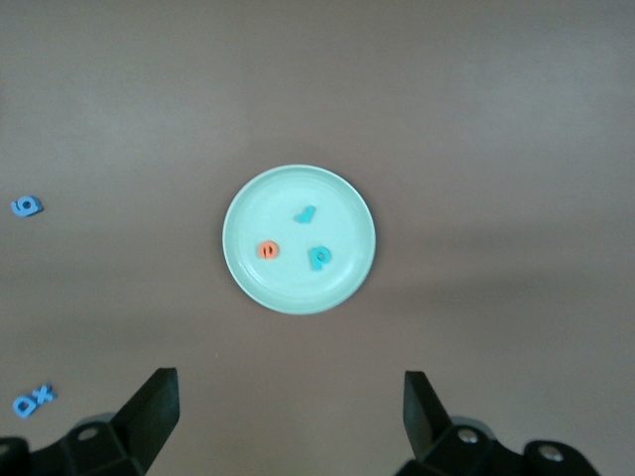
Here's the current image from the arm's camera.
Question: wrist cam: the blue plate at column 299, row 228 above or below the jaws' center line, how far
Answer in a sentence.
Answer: In end-effector coordinates, the vertical delta from the gripper's pointing axis to the blue plate is 33mm up.

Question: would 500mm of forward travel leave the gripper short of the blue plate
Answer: no

